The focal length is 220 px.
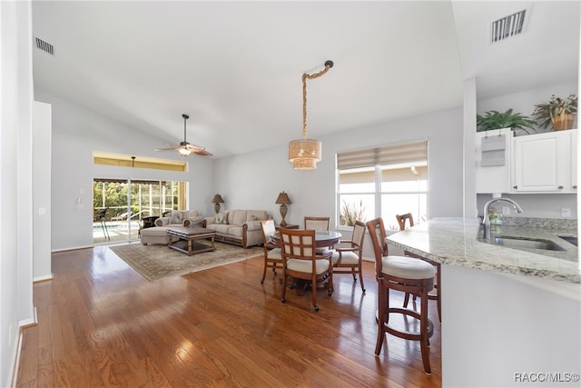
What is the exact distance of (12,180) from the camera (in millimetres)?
1679

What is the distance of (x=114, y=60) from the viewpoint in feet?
12.5

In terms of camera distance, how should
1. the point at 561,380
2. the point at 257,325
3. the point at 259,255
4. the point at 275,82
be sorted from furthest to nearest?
1. the point at 259,255
2. the point at 275,82
3. the point at 257,325
4. the point at 561,380

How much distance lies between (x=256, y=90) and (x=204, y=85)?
976mm

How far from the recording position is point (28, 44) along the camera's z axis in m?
2.22

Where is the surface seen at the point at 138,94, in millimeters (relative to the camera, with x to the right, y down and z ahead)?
(-3285, -2138, 4844)

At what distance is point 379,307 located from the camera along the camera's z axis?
6.07 feet

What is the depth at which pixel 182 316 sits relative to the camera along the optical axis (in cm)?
242

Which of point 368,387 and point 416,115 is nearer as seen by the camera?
point 368,387

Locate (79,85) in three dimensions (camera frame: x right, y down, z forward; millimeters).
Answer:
(-4567, -2338, 4852)

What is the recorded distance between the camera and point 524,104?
276cm

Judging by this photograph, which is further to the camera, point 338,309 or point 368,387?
point 338,309

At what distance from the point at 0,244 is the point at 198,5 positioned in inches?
110

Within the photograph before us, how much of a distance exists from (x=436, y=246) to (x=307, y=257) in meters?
1.55

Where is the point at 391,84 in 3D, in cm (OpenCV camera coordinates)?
(151, -164, 335)

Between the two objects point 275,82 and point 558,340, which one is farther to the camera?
point 275,82

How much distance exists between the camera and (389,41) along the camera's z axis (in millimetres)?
2633

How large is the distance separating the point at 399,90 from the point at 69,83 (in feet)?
21.6

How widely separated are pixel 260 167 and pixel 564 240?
5.87m

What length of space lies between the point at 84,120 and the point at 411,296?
815 cm

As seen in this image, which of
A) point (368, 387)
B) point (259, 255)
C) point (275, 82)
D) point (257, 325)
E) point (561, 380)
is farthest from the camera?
point (259, 255)

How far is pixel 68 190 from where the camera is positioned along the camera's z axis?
18.1ft

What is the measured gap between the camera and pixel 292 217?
233 inches
